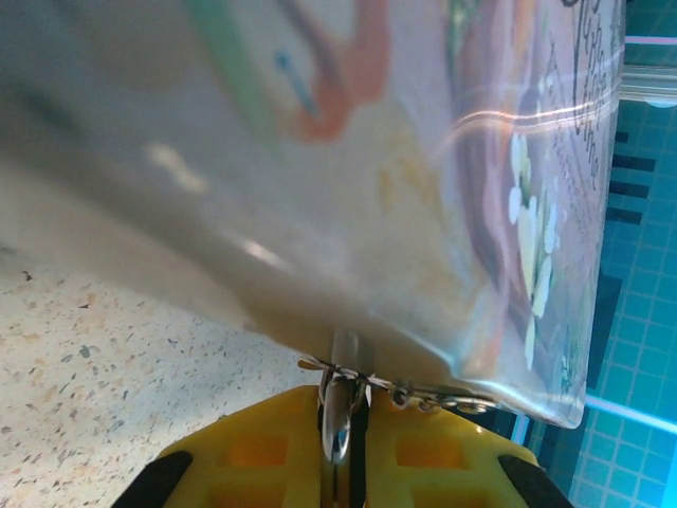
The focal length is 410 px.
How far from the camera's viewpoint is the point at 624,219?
0.640 metres

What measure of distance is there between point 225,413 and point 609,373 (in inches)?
24.65

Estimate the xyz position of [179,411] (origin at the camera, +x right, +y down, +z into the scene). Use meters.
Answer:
(-0.073, 0.072, 0.187)

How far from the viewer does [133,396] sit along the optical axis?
6.27 inches

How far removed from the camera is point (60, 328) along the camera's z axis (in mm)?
125

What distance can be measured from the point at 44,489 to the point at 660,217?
30.65 inches

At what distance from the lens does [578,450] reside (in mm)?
622

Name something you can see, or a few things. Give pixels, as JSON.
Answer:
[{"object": "pink tin", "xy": [423, 191]}]

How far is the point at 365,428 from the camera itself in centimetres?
6.9

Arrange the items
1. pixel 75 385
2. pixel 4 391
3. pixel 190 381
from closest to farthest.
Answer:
pixel 4 391, pixel 75 385, pixel 190 381

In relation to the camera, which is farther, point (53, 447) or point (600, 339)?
point (600, 339)

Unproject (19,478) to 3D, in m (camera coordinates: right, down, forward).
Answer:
(-0.097, 0.069, 0.124)

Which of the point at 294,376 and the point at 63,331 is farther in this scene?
the point at 294,376

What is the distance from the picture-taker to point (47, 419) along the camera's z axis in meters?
0.128

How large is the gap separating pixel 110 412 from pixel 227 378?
0.073 metres

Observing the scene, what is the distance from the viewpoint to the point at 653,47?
23.02 inches

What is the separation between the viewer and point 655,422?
1.947 ft

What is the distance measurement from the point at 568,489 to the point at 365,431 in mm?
731
